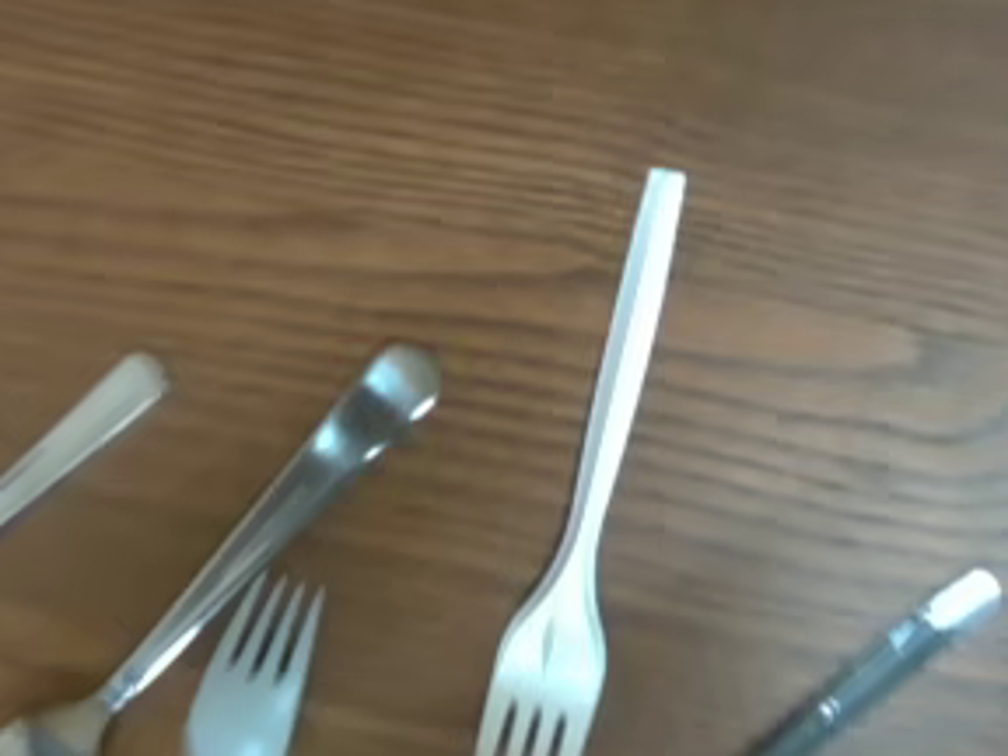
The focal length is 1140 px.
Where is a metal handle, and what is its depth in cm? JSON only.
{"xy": [386, 404], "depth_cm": 28.8}
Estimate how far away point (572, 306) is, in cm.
28.8
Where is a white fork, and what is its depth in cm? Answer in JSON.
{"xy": [547, 673], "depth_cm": 28.1}
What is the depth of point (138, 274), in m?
0.298
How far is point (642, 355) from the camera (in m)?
0.286
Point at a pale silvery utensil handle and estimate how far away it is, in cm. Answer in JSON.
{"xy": [127, 390], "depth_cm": 29.5}
